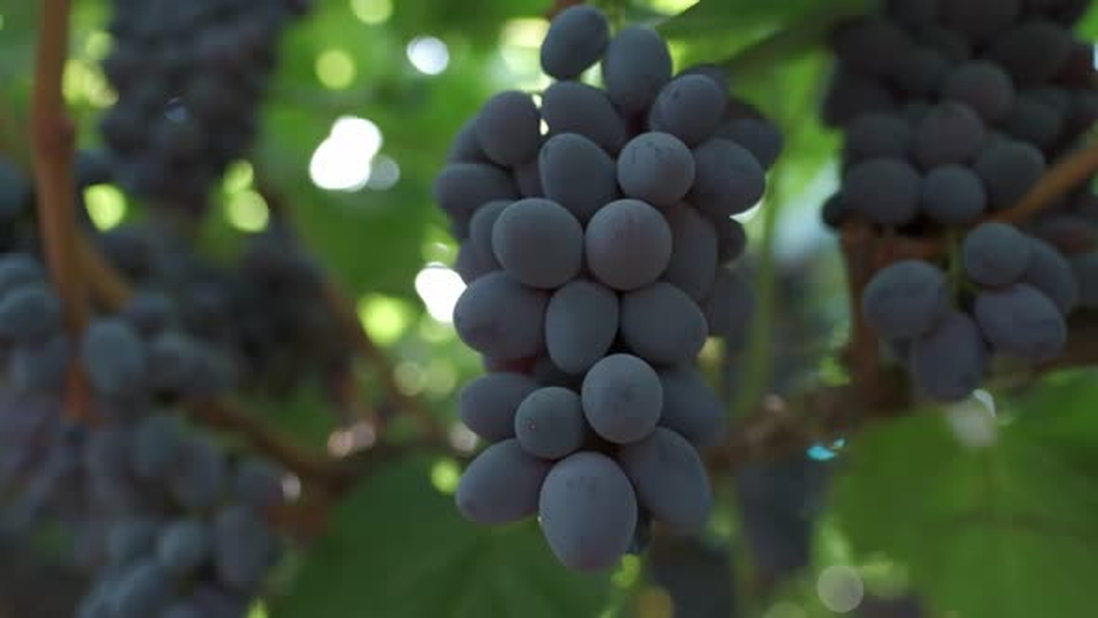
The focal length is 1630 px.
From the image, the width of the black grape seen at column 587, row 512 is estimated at two centimetres.
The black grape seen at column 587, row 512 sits thirty-two centimetres from the camera.
